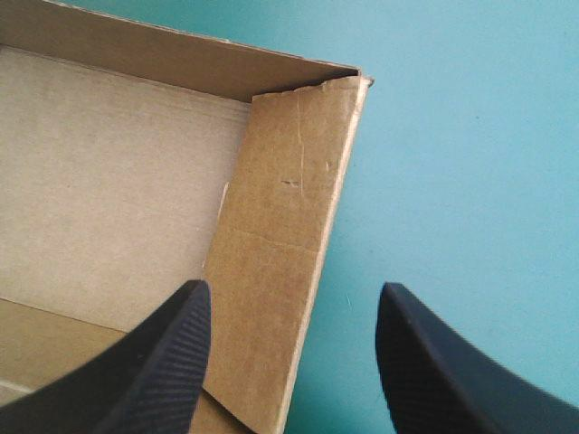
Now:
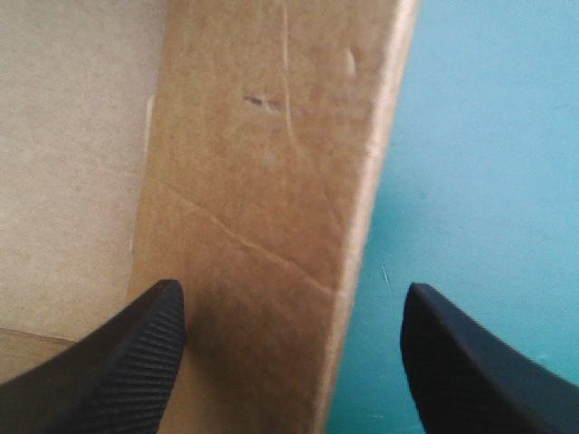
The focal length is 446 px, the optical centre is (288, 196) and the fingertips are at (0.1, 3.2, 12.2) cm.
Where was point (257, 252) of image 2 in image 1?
[283, 246]
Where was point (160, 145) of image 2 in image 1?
[230, 207]
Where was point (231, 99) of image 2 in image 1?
[274, 182]
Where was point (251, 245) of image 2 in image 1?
[280, 244]
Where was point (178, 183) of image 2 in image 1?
[240, 224]
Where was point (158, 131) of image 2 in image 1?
[230, 200]
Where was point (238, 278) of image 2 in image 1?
[272, 261]
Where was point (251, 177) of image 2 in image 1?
[282, 215]
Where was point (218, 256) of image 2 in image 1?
[262, 254]
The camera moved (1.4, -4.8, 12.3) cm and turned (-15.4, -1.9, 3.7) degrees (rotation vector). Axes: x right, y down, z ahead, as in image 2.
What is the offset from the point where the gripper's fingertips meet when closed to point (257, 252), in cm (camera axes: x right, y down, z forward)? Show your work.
Match in image 1: (283, 246)
Lens distortion: small
Corrected for the turn = (283, 246) rotated by (15.4, 1.9, -3.7) degrees = (297, 125)
Disparity in y = 125 - 252 = -127 px
Pixels from centre = 125 - 196 = -71 px
Depth = (focal length * move down - pixels from centre * move ahead) / disparity = (446 * (-4.8) - (-71) * 12.3) / (-127) = (-2140.8 - (-873.3)) / (-127) = -1267.5 / (-127) = 10.0 cm
Right of the camera = (x - centre x) * depth / focal length = (257 - 288) * 10.0 / 446 = -0.7 cm
Down from the camera = (y - centre y) * depth / focal length = (252 - 196) * 10.0 / 446 = 1.3 cm
From the fingertips = (right, down, depth) - fingertips = (-0.7, 1.3, 10.0) - (0.1, 3.2, 12.2) = (-0.8, -1.9, -2.2) cm
Is that point where the fingertips would close? no
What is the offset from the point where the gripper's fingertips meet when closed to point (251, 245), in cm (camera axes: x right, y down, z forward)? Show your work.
Match in image 1: (280, 244)
Lens distortion: small
Corrected for the turn = (280, 244) rotated by (15.4, 1.9, -3.7) degrees = (294, 123)
Disparity in y = 123 - 245 = -122 px
Pixels from centre = 123 - 196 = -73 px
Depth = (focal length * move down - pixels from centre * move ahead) / disparity = (446 * (-4.8) - (-73) * 12.3) / (-122) = (-2140.8 - (-897.9)) / (-122) = -1242.9 / (-122) = 10.2 cm
Right of the camera = (x - centre x) * depth / focal length = (251 - 288) * 10.2 / 446 = -0.8 cm
Down from the camera = (y - centre y) * depth / focal length = (245 - 196) * 10.2 / 446 = 1.1 cm
From the fingertips = (right, down, depth) - fingertips = (-0.8, 1.1, 10.2) - (0.1, 3.2, 12.2) = (-0.9, -2.1, -2.0) cm
Is that point where the fingertips would close? no
